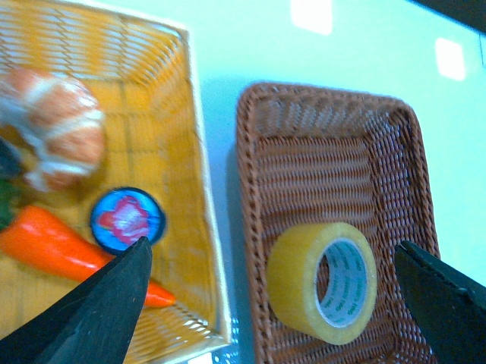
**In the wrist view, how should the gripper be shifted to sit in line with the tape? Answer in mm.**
83 mm to the right and 197 mm down

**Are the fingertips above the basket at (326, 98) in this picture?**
no

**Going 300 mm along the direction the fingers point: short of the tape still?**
no

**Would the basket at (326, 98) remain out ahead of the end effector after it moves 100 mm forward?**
yes

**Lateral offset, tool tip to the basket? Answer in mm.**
82 mm to the right

